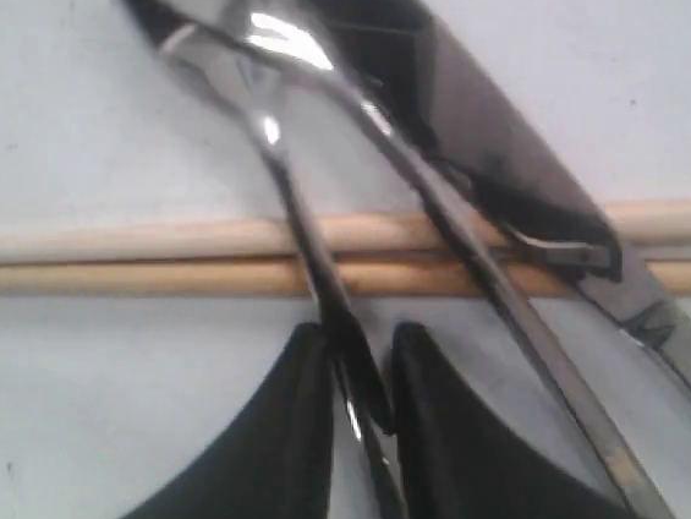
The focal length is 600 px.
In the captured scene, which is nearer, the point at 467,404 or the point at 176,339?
the point at 467,404

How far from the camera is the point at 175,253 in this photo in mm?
113

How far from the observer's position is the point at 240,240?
0.364 feet

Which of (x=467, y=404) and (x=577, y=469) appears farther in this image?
(x=577, y=469)

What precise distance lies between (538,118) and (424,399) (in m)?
0.056

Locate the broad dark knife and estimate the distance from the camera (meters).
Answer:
(486, 137), 0.103 meters

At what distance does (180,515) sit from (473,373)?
0.068 metres

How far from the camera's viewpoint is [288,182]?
110 millimetres

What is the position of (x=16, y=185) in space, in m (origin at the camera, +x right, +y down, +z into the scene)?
(-0.065, -0.015, 0.121)

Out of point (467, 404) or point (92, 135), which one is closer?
point (467, 404)

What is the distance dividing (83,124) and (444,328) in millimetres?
80

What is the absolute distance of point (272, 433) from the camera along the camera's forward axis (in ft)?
0.275

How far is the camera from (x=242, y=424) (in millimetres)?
86

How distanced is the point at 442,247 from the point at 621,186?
0.036 m

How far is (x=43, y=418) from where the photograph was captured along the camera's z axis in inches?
5.32

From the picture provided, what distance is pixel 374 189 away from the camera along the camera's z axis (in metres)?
0.111

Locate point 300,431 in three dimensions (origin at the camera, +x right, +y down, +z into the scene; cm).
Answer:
(-0.6, 2.5, 8.7)

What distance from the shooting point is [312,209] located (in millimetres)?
112
